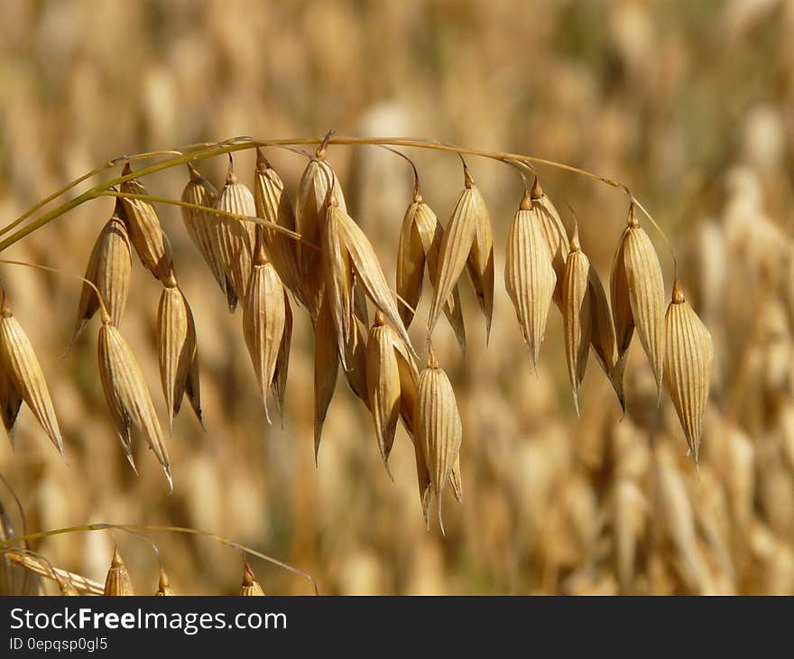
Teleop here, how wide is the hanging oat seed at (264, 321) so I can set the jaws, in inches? Approximately 0.2 in.
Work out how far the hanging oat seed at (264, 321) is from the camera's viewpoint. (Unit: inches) Its depth is about 7.0 in.
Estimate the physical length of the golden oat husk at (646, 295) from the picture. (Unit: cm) 2.3 cm.
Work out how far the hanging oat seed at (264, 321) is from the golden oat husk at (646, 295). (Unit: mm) Around 47 mm.
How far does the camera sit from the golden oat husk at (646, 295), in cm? Estimated at 18.2 cm.
